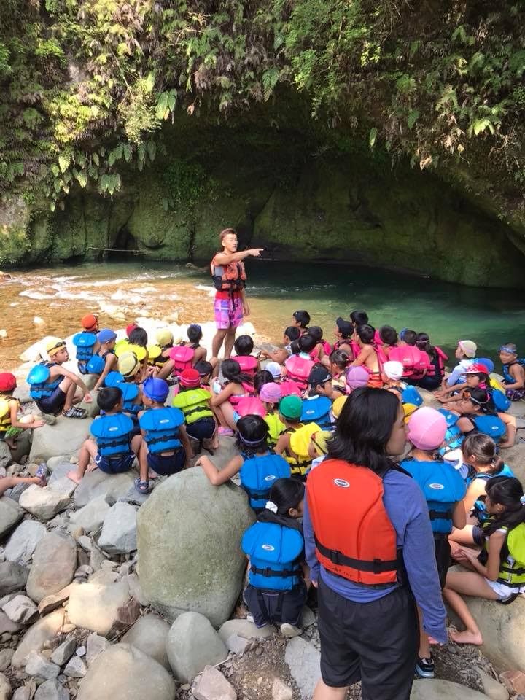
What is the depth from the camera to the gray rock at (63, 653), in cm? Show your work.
Opposite edges: (75, 638), (53, 663)
Actual size across the view ≈ 20.4 cm
Apparent size = √((75 − 53)² + (663 − 638)²) = 33 px
Focal length ≈ 480 px
Distance from the camera = focal length × actual size / apparent size = 480 × 20.4 / 33 = 296.7 cm
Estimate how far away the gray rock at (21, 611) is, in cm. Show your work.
Opposite edges: (9, 598), (30, 622)
Actual size across the view ≈ 21.9 cm
Apparent size = √((30 − 9)² + (622 − 598)²) = 32 px
Distance from the camera = focal length × actual size / apparent size = 480 × 21.9 / 32 = 328.5 cm
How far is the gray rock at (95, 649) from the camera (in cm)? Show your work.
Opposite edges: (89, 634), (89, 665)
Actual size across the view ≈ 19.7 cm
Apparent size = 665 − 634 = 31 px
Distance from the camera = focal length × actual size / apparent size = 480 × 19.7 / 31 = 305.0 cm
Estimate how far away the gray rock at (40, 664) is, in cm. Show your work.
Opposite edges: (24, 668), (60, 668)
Actual size across the view ≈ 21.4 cm
Apparent size = 60 − 24 = 36 px
Distance from the camera = focal length × actual size / apparent size = 480 × 21.4 / 36 = 285.3 cm
